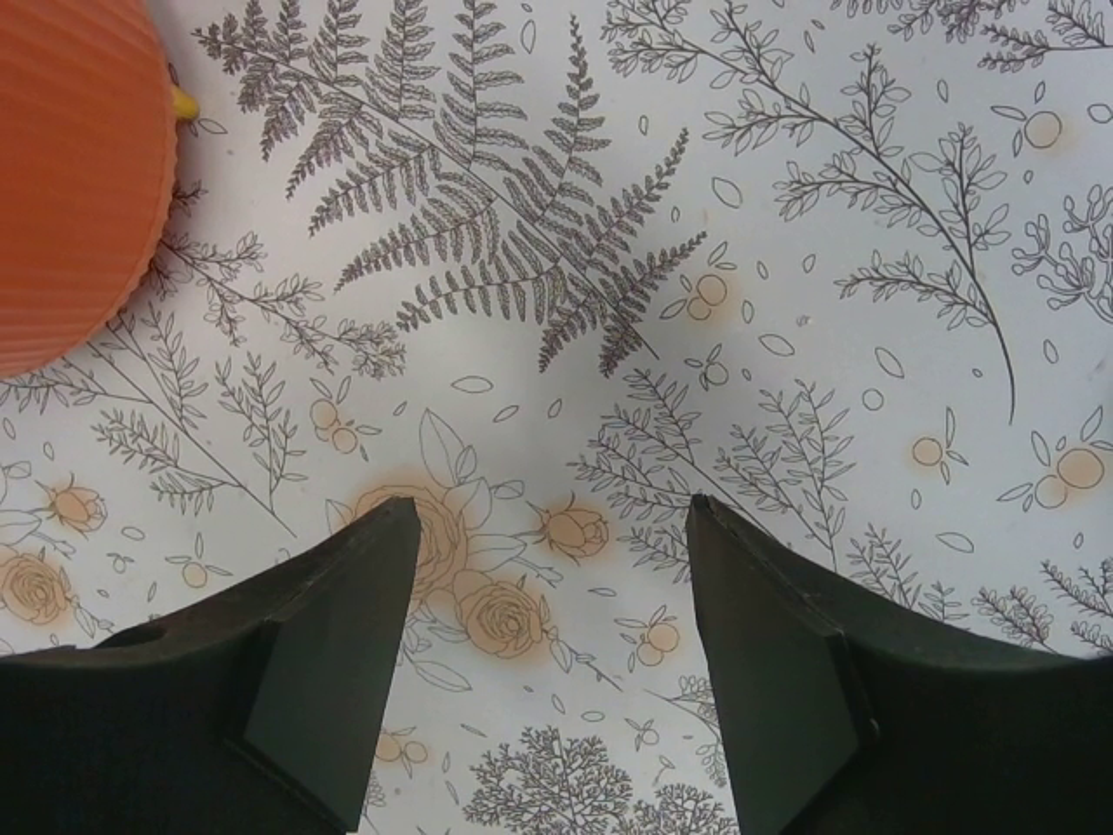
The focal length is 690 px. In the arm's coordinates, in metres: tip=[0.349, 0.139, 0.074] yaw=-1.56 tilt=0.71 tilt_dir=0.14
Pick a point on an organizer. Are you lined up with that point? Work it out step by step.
Organizer: at (70, 174)
Where the gripper would land if lowered straight down: (575, 454)
Gap right in the picture ≈ -0.108 m
Gap up in the picture ≈ 0.072 m
Picture right, in the arm's axes = (cos(yaw), sin(yaw)) = (cos(-1.56), sin(-1.56)) = (0.011, -1.000)
Picture up, in the arm's axes = (-sin(yaw), cos(yaw)) = (1.000, 0.011)
Move = gap right * picture right + gap up * picture up = -0.108 * (0.011, -1.000) + 0.072 * (1.000, 0.011) = (0.071, 0.109) m
Target = tip + move = (0.349, 0.139) + (0.071, 0.109) = (0.420, 0.248) m
Length of the move = sqrt(0.071^2 + 0.109^2) = 0.130 m
Lined up (within 0.02 m)? 0.130 >= 0.02, so no
